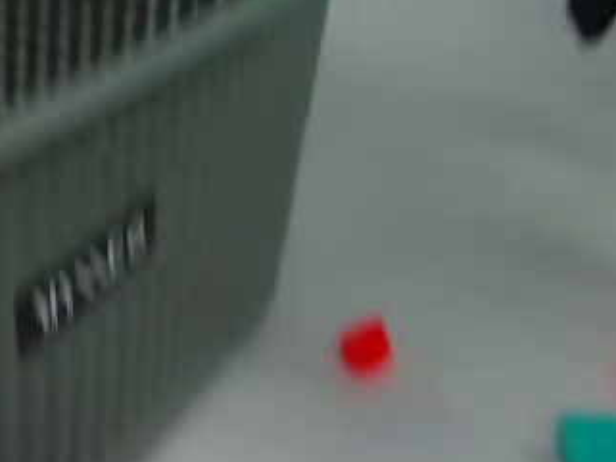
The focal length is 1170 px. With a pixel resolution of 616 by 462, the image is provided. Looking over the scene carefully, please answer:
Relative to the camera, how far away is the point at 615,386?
17.83 inches

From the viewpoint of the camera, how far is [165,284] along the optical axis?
332 millimetres

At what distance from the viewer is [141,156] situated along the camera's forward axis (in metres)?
0.293

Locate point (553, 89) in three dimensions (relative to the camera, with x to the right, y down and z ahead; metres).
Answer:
(0.151, -0.087, 0.719)

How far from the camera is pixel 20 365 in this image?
0.895ft

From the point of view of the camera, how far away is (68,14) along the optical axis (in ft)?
1.584

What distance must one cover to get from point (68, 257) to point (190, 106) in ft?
0.194

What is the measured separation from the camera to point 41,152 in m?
0.251

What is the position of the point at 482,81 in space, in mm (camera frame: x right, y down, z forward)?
(107, -92, 714)

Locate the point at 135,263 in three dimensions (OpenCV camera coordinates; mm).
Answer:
(-46, 9, 308)

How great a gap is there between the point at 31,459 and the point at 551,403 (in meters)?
0.215

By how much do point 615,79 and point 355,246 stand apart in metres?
0.304

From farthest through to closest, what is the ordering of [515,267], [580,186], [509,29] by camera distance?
[509,29] → [580,186] → [515,267]

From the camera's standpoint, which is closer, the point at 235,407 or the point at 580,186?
the point at 235,407

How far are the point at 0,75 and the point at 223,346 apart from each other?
7.16 inches

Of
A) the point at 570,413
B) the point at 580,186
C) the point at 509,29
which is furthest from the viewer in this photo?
the point at 509,29

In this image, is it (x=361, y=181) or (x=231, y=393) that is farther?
(x=361, y=181)

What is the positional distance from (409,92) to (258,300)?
0.945 feet

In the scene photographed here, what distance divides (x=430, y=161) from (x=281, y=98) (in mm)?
241

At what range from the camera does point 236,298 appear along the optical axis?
0.398 m

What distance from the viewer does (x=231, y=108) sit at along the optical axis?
1.110 feet

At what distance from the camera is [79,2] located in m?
0.478
